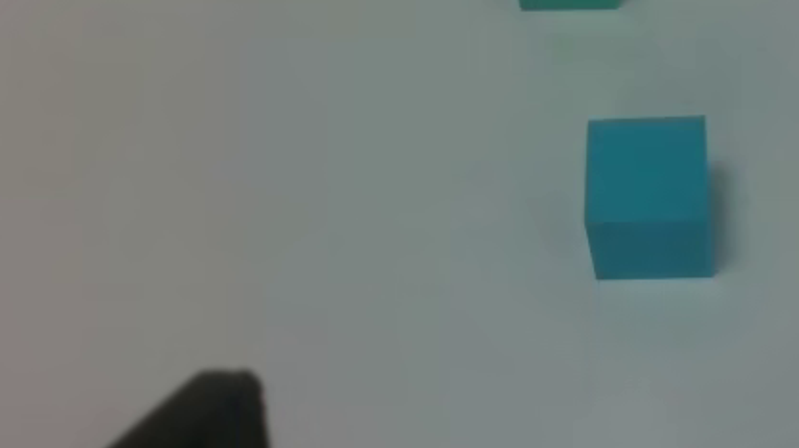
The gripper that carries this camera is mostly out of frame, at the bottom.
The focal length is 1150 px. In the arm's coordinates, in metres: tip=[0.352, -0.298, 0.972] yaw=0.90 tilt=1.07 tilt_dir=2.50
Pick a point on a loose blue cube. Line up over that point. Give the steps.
Loose blue cube: at (648, 198)
Going straight down, the gripper lands: below the image
Error right in the image ≈ 0.013 m
Error up in the image ≈ 0.154 m
Image right, in the arm's axes = (cos(yaw), sin(yaw)) = (cos(0.90), sin(0.90)) = (0.622, 0.783)
Image up, in the arm's axes = (-sin(yaw), cos(yaw)) = (-0.783, 0.622)
Move = error right × image right + error up × image up = 0.013 × (0.622, 0.783) + 0.154 × (-0.783, 0.622) = (-0.112, 0.106) m
New position = tip + move = (0.352, -0.298) + (-0.112, 0.106) = (0.240, -0.192) m
Length of the move = √((-0.112)² + 0.106²) = 0.154 m
Lined up to begin with (within 0.02 m)? 0.154 ≥ 0.02, so no
